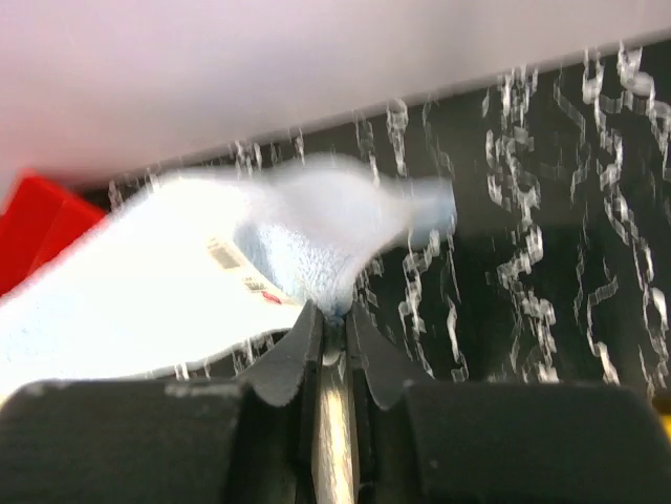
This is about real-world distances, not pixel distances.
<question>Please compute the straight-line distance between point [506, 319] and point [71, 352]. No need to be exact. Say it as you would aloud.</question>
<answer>Thirty-nine centimetres</answer>
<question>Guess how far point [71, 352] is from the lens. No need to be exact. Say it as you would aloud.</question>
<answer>Twenty-four centimetres</answer>
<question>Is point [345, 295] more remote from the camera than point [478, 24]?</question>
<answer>No</answer>
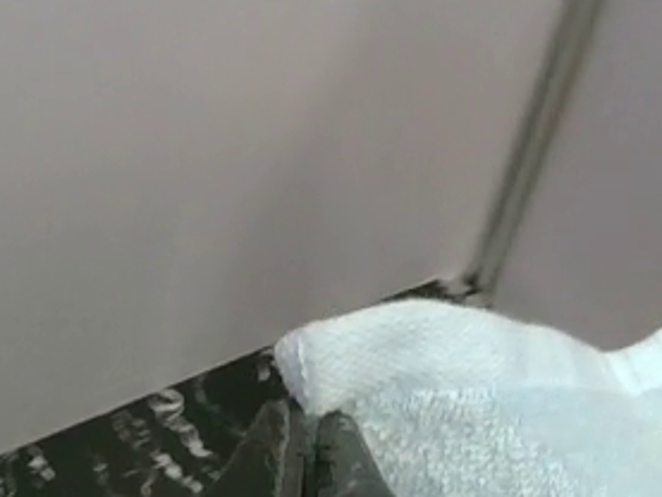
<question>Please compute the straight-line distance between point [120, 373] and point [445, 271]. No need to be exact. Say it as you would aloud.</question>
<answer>Forty-three centimetres</answer>
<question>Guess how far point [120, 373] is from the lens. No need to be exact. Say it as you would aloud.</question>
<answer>Eighty-four centimetres</answer>
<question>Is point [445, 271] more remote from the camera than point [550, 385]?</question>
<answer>Yes</answer>
